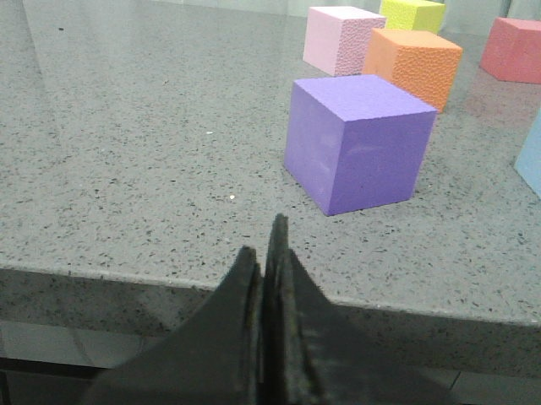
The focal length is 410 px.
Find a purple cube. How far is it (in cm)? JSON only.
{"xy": [355, 139], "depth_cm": 21.3}
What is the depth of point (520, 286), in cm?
20.0
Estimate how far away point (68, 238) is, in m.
0.203
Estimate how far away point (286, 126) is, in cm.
33.5
